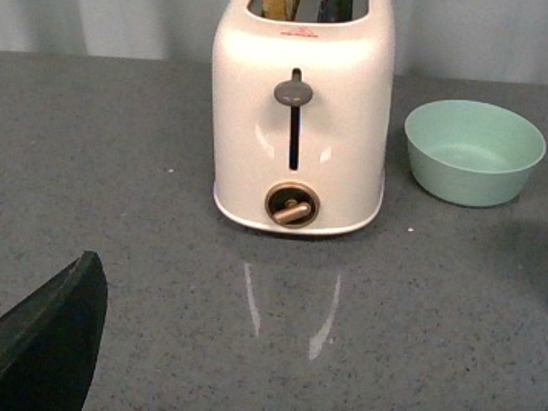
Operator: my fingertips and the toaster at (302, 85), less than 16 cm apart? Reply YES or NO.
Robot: NO.
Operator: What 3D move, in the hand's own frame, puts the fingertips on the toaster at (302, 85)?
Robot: Left 0.1 cm, down 8.7 cm, forward 27.3 cm.
